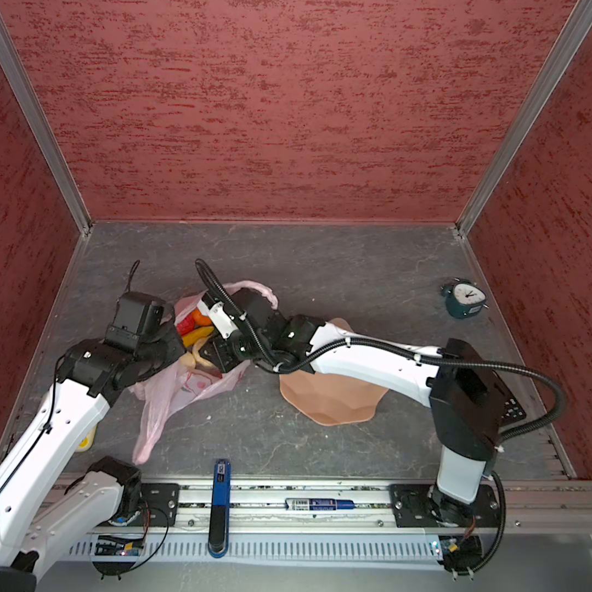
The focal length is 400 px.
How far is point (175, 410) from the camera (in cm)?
72.2
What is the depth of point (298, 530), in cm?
73.6
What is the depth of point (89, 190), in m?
1.179
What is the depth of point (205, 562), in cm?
70.1
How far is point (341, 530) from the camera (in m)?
0.747
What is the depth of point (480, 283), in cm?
116.7
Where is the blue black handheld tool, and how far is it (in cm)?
(218, 545), 67.2 cm
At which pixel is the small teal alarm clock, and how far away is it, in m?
(464, 299), 1.019 m
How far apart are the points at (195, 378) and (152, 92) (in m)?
0.661
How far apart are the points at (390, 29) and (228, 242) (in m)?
0.674
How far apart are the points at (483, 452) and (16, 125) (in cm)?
110.6
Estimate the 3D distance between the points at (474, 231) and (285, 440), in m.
0.878
